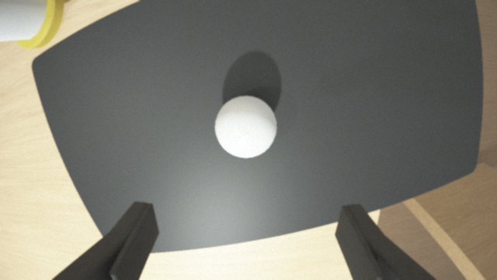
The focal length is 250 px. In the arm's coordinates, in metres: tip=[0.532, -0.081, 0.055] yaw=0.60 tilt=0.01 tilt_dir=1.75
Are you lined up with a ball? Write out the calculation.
Ball: at (245, 126)
Spot straight below the gripper: (247, 132)
Error right in the picture: about -0.002 m
Error up in the picture: about 0.005 m
Picture right, in the arm's axes = (cos(yaw), sin(yaw)) = (cos(0.60), sin(0.60)) = (0.825, 0.565)
Picture up, in the arm's axes = (-sin(yaw), cos(yaw)) = (-0.565, 0.825)
Move = error right * picture right + error up * picture up = -0.002 * (0.825, 0.565) + 0.005 * (-0.565, 0.825) = (-0.004, 0.003) m
New position = tip + move = (0.532, -0.081) + (-0.004, 0.003) = (0.528, -0.078) m
Distance to move = sqrt((-0.004)^2 + 0.003^2) = 0.005 m
Lined up (within 0.02 m)? 0.005 < 0.02, so yes
